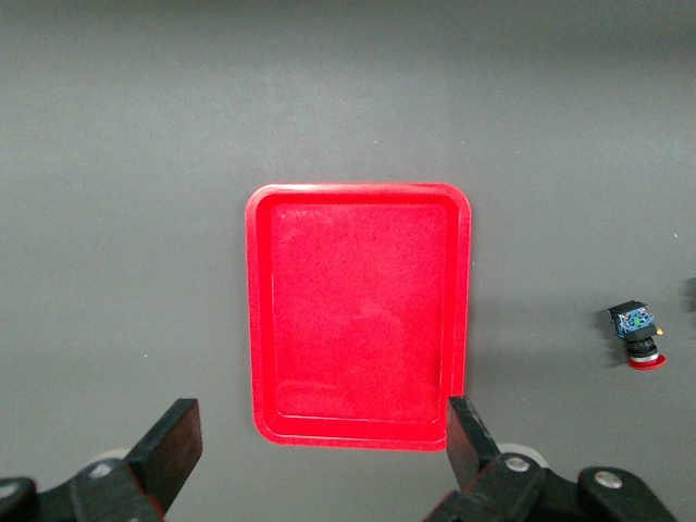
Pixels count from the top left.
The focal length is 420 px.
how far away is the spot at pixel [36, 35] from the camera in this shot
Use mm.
I'd estimate 521 mm.
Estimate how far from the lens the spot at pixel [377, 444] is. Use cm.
Estimated at 52.6 cm.
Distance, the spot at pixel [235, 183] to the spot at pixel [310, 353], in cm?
Approximately 23.7 cm.
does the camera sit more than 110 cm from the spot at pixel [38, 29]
no
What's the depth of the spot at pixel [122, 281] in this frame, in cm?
55.7 cm, roughly.
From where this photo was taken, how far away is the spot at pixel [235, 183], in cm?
That's 52.6 cm.
